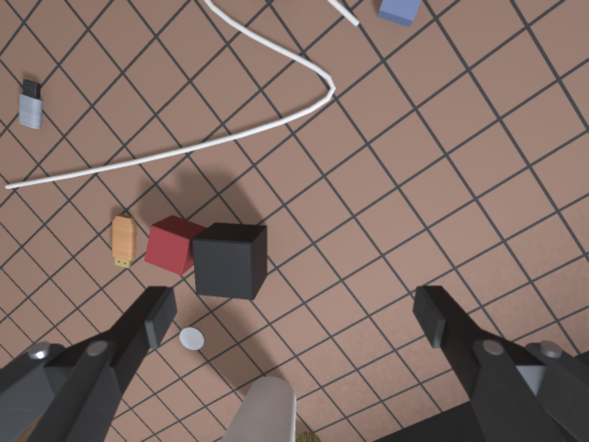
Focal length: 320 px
Less than 0.16m between the lens and the block seen at (172, 244)?
1) Yes
2) No
Answer: 2
From where the camera is, is the cube seen at (230, 260) the more distant one compared to the coin seen at (191, 338)?
1) No
2) Yes
Answer: 1
How far would I have to move to get from the plug seen at (123, 239) to the block seen at (172, 244) in a straight line?
1) 0.066m
2) 0.103m
Answer: 1
